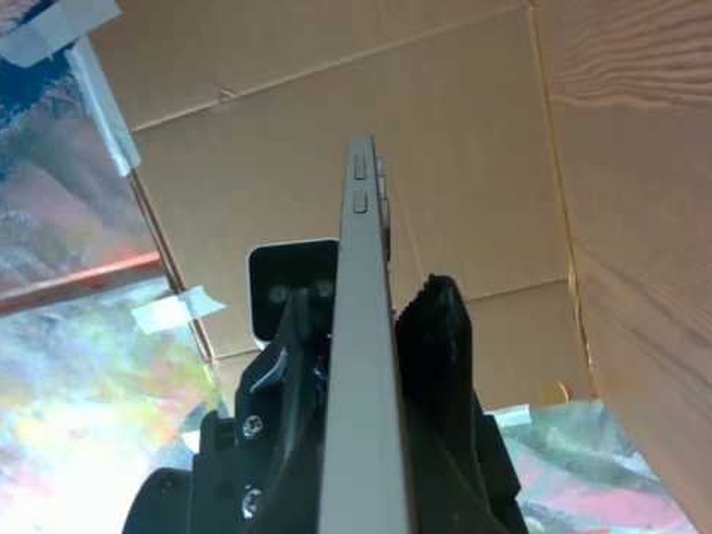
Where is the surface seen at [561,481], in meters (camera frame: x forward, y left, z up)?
(0.850, -0.361, -0.377)

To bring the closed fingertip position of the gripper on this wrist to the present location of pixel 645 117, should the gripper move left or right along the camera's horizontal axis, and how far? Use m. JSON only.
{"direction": "right", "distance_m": 0.243}

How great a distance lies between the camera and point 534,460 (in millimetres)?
841

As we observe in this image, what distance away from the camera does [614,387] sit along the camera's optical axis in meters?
0.67

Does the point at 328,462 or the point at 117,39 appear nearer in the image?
the point at 328,462

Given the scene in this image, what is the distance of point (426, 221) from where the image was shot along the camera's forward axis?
70.5cm

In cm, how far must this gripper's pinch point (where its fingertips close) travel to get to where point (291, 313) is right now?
9.4

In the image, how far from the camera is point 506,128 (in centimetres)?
65.3

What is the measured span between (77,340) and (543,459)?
82.9cm

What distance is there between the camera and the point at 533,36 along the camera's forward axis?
0.61 metres

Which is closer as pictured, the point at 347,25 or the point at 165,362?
the point at 347,25

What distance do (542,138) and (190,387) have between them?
2.244 ft

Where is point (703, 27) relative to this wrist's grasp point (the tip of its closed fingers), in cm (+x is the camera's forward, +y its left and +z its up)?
(21.0, -22.2, 18.6)

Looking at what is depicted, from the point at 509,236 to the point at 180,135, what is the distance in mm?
496

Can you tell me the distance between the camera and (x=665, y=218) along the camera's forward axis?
1.356ft

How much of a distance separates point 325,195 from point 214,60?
0.770 ft

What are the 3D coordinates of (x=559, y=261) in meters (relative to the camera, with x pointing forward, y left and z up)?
(0.718, -0.302, 0.008)

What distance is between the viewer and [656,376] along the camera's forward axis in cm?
51.4

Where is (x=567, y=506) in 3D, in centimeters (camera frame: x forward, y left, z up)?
(86.6, -37.9, -43.0)

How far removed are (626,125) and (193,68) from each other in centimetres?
53.0

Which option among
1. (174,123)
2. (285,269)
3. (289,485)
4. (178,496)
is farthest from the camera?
(174,123)

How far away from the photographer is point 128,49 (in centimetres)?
64.2

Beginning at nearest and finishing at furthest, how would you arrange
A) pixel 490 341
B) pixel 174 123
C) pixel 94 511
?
pixel 174 123 < pixel 490 341 < pixel 94 511

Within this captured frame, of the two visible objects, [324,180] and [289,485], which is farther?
[324,180]

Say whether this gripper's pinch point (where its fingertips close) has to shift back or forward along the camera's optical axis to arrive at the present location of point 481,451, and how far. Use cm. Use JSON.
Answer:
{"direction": "forward", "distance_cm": 6.9}

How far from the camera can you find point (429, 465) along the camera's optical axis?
0.222 feet

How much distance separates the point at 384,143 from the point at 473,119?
0.12m
